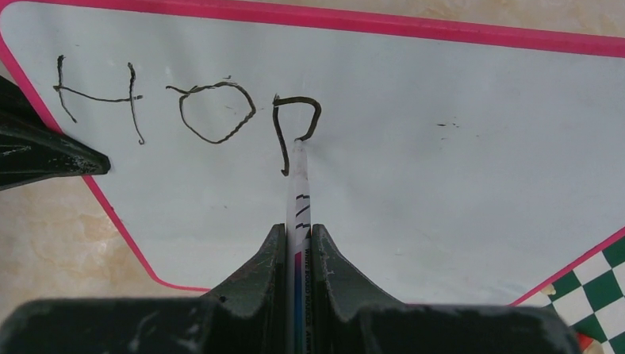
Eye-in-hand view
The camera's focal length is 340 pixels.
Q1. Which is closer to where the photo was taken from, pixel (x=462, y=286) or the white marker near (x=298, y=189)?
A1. The nearer one is the white marker near (x=298, y=189).

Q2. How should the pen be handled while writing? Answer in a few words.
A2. Grip firmly, press lightly.

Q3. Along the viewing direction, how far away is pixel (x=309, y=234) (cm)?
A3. I'd say 12.1 cm.

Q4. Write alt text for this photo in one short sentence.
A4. A dark gripper holds a pen against a white board with handwritten letters on it.

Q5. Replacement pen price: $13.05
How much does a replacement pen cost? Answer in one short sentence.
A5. A replacement pen costs $13.05.

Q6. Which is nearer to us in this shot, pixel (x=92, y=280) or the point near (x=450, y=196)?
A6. The point near (x=450, y=196) is nearer the lens.

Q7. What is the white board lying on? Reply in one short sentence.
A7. It is lying on a beige, mottled surface.

